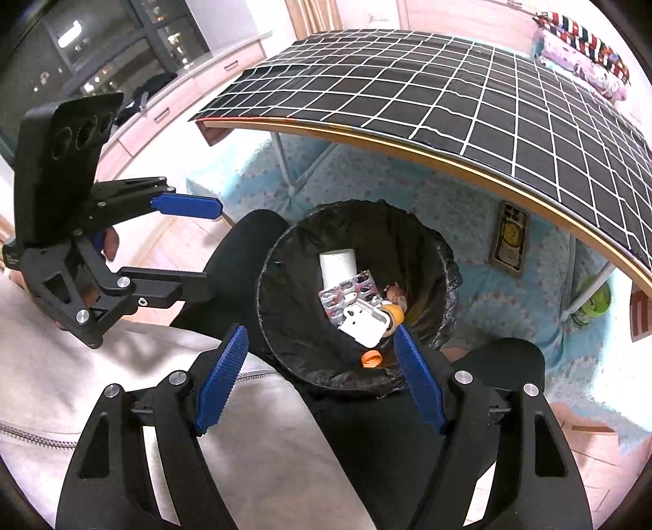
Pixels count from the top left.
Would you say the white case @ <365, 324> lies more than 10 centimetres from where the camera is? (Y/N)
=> Y.
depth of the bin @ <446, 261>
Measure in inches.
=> ~10.0 inches.
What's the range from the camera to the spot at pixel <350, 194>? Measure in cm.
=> ~52.7 centimetres.
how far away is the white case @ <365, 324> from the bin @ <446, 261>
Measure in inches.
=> ~6.5 inches.
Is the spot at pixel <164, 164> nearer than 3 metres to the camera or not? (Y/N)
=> Y.
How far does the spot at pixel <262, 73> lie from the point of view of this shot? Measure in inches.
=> ~15.1 inches.
